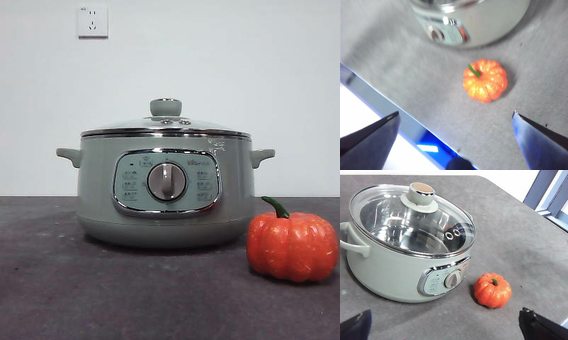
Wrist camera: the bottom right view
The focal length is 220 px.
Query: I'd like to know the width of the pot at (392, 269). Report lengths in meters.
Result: Maybe 0.245 m.
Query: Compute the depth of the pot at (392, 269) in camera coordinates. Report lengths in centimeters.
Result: That's 36.0 cm.
